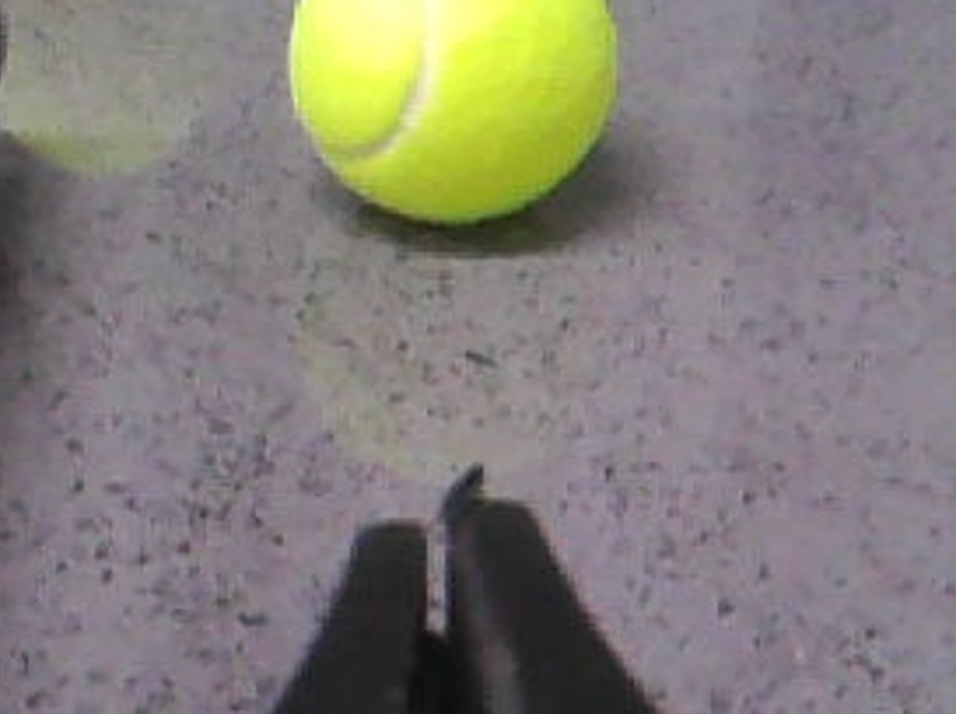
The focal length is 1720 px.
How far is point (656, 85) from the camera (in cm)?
42.1
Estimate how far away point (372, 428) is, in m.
0.29
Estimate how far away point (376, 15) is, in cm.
32.8
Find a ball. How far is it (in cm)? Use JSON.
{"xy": [453, 26], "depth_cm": 32.2}
